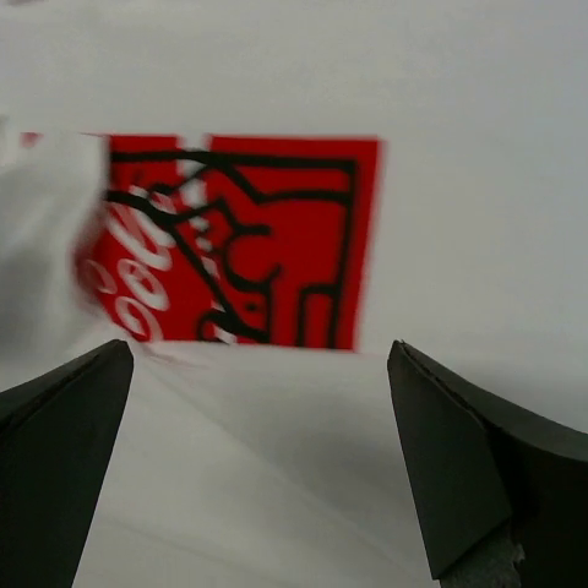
### The small red label seen at column 232, row 241 is how far from the camera? Answer in cm. Reply in plain English.
Approximately 26.8 centimetres.

### Verify: width of the small red label seen at column 232, row 241 > 20 centimetres? Reply YES or NO.
NO

